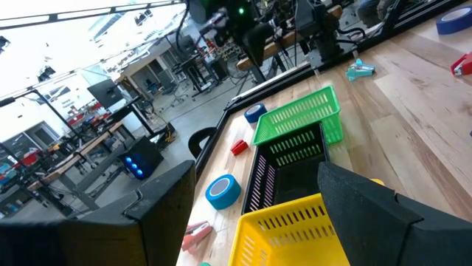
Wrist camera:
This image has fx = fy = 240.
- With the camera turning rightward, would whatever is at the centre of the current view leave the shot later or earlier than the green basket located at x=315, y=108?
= earlier
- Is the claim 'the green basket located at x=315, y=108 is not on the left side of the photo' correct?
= yes
